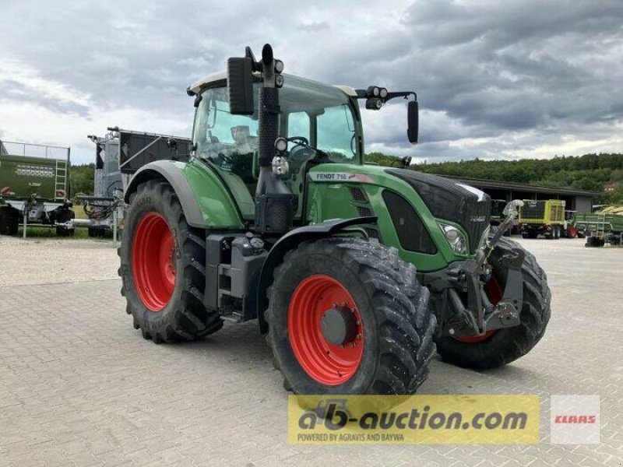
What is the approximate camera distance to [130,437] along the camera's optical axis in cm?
320

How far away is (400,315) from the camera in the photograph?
3156 millimetres

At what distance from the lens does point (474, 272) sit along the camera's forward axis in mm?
3795

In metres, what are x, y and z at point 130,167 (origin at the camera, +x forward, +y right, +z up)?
(10.52, -3.63, 1.32)

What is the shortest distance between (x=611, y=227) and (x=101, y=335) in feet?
97.2

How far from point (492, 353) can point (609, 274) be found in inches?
405

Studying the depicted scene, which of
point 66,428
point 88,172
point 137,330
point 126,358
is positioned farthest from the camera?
point 88,172

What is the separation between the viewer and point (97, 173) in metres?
17.7

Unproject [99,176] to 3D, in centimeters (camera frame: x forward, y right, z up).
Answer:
(1755, -710, 191)

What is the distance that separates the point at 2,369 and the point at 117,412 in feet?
4.99

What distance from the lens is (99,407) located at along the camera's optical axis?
3627mm

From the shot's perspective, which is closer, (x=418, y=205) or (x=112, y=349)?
(x=418, y=205)

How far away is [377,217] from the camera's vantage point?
388 cm

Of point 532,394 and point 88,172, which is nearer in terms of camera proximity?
point 532,394

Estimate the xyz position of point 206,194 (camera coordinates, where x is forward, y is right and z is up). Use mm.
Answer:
(4906, -979, 368)

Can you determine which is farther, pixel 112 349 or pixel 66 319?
pixel 66 319

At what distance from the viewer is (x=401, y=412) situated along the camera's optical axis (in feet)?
12.0

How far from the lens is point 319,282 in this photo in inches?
146

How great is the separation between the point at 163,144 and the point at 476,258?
936cm

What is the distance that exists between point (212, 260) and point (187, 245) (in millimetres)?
308

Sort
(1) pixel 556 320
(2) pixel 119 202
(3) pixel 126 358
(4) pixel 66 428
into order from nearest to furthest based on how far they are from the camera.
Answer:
1. (4) pixel 66 428
2. (3) pixel 126 358
3. (1) pixel 556 320
4. (2) pixel 119 202

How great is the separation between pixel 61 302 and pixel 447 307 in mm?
5556

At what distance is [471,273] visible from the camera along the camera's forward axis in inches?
148
